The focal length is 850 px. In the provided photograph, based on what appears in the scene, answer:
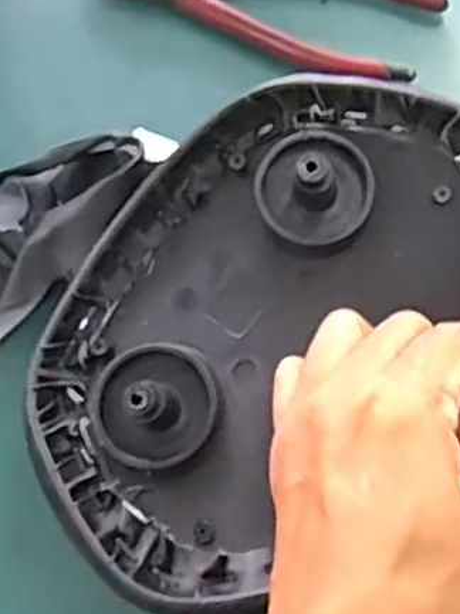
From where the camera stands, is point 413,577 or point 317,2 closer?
point 413,577

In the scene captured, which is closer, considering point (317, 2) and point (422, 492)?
point (422, 492)

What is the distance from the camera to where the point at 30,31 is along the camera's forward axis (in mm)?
386

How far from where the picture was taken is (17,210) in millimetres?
358

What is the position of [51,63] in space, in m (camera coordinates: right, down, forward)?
(-0.076, -0.105, 0.381)

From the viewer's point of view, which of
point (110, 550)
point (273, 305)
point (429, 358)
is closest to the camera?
point (429, 358)

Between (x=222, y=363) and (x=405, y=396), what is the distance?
0.092 meters

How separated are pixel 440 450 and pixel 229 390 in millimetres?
97

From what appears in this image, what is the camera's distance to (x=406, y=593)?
0.194m

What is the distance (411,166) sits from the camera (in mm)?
285

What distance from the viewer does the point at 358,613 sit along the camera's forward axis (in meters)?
0.195

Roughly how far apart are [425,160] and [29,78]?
18.6 cm

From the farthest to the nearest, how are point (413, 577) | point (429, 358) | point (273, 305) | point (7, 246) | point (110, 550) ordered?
point (7, 246), point (273, 305), point (110, 550), point (429, 358), point (413, 577)

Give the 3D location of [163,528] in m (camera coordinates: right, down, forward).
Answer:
(-0.020, 0.070, 0.275)

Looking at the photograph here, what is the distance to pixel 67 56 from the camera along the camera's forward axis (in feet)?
1.251

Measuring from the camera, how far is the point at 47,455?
28.1 cm

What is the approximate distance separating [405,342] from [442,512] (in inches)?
2.28

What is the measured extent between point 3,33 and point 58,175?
7.9 centimetres

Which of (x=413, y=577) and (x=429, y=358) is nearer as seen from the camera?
(x=413, y=577)

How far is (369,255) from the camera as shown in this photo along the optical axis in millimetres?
288

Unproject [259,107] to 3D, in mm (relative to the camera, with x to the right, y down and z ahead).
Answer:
(11, -71, 303)

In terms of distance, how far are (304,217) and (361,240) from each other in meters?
0.021

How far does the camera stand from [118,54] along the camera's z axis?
1.243ft
